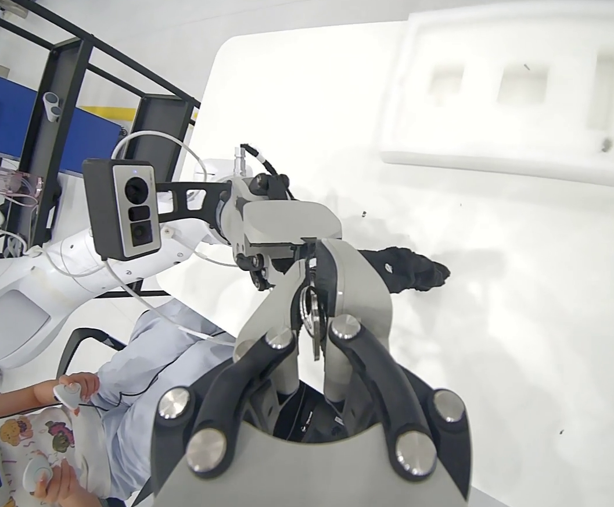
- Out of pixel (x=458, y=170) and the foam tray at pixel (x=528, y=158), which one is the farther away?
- The farther one is pixel (x=458, y=170).
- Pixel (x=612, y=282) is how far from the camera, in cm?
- I'd say 27.1 cm.
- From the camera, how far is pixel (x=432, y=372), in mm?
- 360 mm.
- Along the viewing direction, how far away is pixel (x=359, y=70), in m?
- About 0.453 m.
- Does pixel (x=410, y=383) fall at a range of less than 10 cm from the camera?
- Yes
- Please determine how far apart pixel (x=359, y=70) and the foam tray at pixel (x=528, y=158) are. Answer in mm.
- Around 301 mm.
